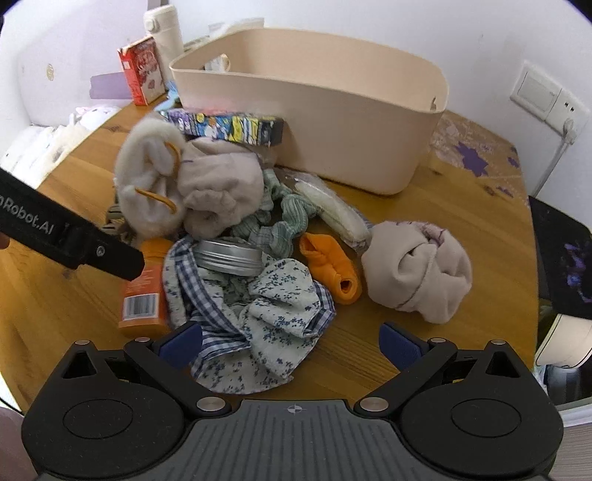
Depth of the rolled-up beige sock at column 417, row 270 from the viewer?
Depth: 16.4 cm.
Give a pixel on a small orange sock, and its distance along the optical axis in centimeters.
column 332, row 266, 21.6 cm
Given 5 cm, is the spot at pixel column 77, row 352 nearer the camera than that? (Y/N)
N.
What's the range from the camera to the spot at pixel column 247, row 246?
Roughly 21.6 cm from the viewpoint.
